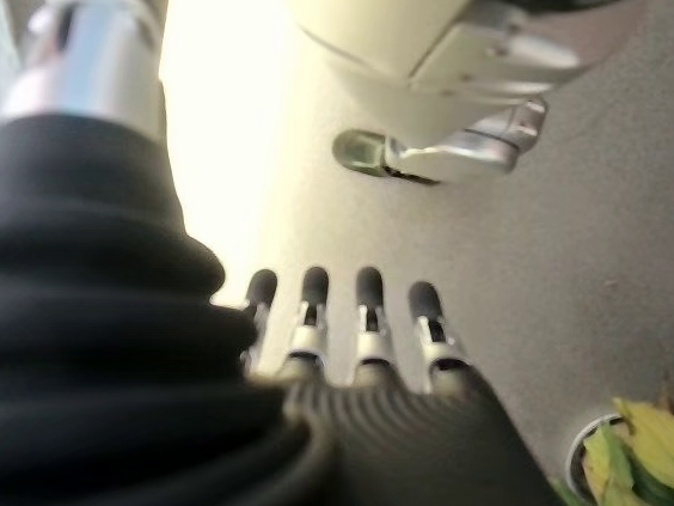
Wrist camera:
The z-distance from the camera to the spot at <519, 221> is 640 millimeters.
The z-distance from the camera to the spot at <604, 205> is 625 millimeters.
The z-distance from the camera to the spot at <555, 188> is 628 millimeters.
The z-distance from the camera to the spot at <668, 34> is 580 millimeters.
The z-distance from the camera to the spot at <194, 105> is 636 millimeters.
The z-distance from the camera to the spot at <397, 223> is 659 millimeters.
